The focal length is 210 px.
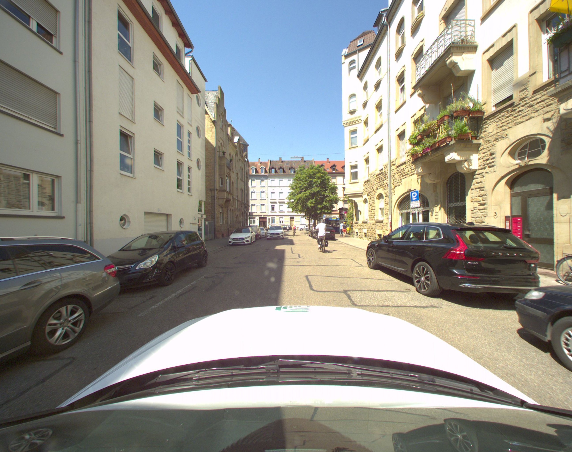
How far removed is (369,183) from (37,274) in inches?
774

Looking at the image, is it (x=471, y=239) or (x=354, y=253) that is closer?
(x=471, y=239)

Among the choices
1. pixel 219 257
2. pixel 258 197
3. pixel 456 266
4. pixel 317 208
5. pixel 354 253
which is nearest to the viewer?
pixel 456 266

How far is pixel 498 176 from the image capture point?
735 cm

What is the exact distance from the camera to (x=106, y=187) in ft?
30.2

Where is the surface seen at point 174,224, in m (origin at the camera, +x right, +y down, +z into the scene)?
(-7.87, -0.03, 14.55)

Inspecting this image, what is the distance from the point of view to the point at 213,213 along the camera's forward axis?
75.9 ft

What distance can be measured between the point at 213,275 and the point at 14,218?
19.0 feet

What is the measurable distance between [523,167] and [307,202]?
2590 cm

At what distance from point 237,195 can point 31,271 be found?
1247 inches

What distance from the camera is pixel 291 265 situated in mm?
7818

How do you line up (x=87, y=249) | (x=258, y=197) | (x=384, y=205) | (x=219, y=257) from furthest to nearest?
(x=258, y=197) > (x=384, y=205) > (x=219, y=257) > (x=87, y=249)

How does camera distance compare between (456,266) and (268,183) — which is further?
(268,183)

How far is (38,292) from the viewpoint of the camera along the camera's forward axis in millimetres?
2485

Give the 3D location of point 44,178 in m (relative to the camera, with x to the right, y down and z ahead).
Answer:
(-8.23, -1.53, 7.17)

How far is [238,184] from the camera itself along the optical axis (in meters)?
33.8

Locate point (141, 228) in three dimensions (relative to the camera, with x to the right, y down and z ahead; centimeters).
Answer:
(-785, 20, 1133)

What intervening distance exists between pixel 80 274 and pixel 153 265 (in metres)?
2.34

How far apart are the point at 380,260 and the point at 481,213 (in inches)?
185

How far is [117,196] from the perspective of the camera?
32.1 feet

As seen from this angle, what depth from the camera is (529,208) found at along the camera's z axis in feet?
21.9

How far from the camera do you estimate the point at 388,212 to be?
15.4m

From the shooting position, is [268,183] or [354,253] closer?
[354,253]
